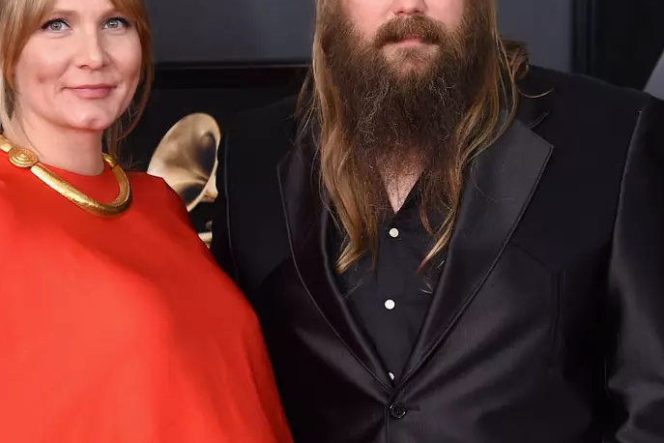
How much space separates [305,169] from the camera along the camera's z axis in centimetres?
245

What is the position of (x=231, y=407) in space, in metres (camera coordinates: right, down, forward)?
(-0.20, 0.36, 2.21)

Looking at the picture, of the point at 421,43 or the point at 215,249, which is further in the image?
the point at 215,249

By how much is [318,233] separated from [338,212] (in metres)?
0.06

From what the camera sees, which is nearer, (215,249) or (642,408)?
(642,408)

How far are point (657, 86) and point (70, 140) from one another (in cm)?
192

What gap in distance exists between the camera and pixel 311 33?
3.27m

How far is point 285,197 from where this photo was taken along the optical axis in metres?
2.45

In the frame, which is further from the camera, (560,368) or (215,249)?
(215,249)

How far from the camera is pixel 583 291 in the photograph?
7.26 feet

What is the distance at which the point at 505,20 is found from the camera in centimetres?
335

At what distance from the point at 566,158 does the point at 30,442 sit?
1159 millimetres

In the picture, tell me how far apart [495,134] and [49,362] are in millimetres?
983

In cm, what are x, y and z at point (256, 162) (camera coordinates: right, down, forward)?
(-17, -13, 254)

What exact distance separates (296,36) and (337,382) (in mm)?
1342

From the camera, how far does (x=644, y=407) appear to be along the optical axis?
2175 mm

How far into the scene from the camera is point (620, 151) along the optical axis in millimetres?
2238

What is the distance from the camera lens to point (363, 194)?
2310mm

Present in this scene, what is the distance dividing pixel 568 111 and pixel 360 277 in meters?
0.54

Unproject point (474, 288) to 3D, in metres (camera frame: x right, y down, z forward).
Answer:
(0.27, 0.13, 2.19)

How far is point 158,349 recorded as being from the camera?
210cm
